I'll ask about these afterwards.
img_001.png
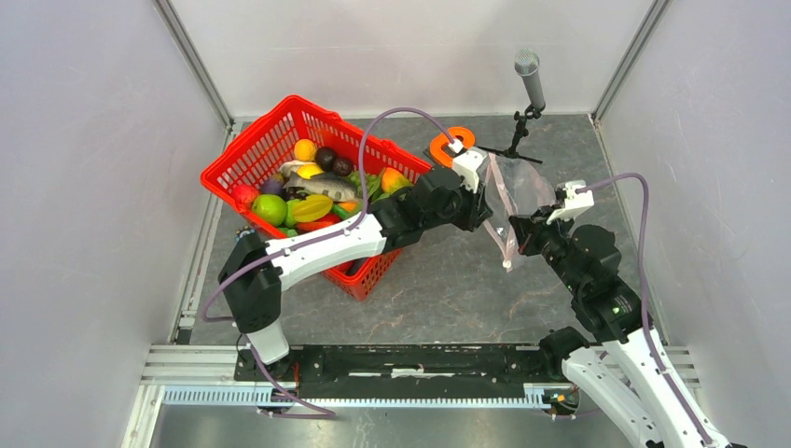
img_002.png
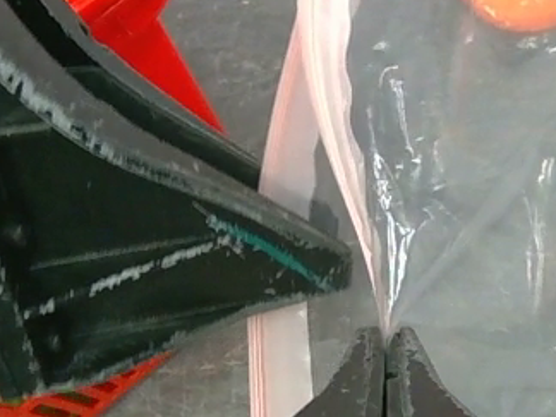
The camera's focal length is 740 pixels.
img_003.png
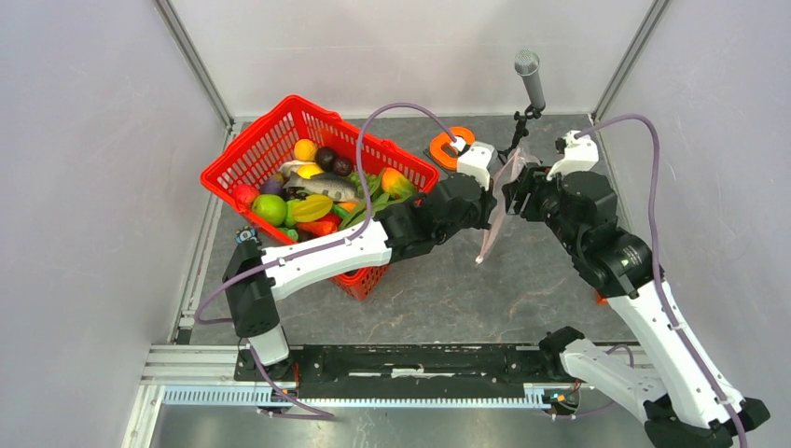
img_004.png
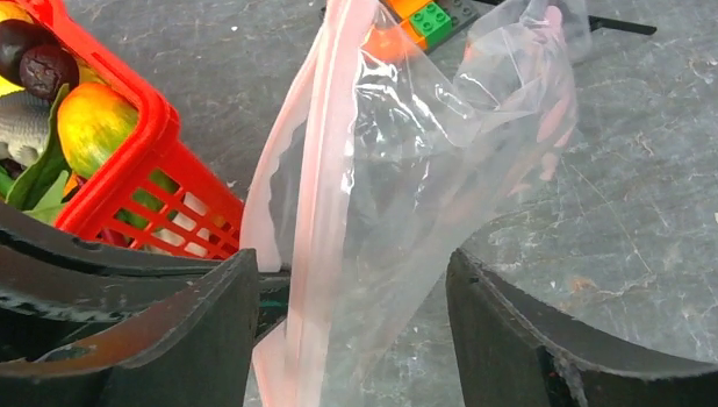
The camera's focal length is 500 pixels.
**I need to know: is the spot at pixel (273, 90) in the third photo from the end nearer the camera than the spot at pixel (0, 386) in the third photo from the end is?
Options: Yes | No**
No

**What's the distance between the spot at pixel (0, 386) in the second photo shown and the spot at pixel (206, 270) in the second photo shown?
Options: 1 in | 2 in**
2 in

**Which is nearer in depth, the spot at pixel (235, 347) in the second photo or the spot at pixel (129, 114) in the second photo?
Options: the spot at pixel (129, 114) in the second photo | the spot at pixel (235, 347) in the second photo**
the spot at pixel (129, 114) in the second photo

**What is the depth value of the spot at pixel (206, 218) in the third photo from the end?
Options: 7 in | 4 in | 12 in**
7 in

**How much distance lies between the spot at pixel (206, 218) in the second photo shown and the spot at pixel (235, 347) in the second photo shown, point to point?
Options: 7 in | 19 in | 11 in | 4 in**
11 in

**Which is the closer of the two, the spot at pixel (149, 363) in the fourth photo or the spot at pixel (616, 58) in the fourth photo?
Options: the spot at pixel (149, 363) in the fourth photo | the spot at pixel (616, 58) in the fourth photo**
the spot at pixel (149, 363) in the fourth photo

